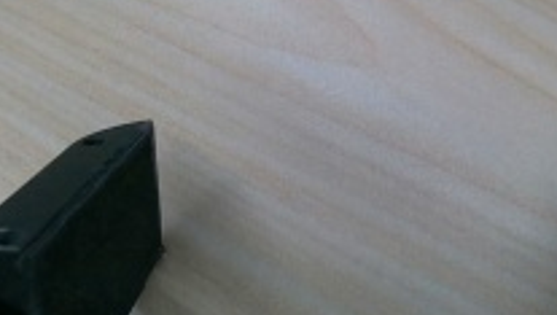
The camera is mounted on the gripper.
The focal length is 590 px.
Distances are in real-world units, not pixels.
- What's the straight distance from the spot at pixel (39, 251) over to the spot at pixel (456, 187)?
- About 0.072 meters.
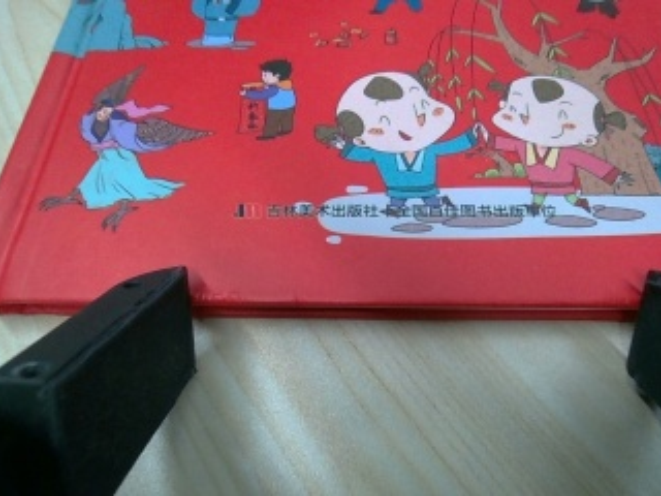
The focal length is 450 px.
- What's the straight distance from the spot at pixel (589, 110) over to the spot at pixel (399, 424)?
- About 0.080 meters.
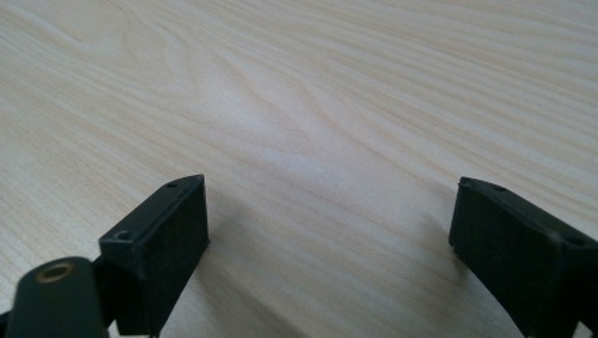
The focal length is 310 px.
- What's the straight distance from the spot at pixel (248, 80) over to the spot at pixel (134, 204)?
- About 0.069 meters.
